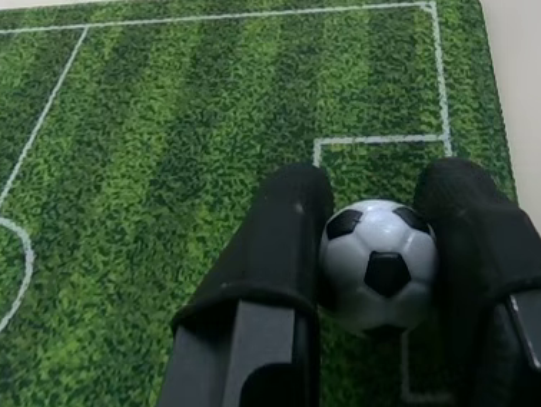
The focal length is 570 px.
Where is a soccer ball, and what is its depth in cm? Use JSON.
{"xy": [377, 262], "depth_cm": 8.0}
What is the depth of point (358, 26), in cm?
15.6
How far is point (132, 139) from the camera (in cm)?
13.9
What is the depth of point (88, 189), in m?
0.131
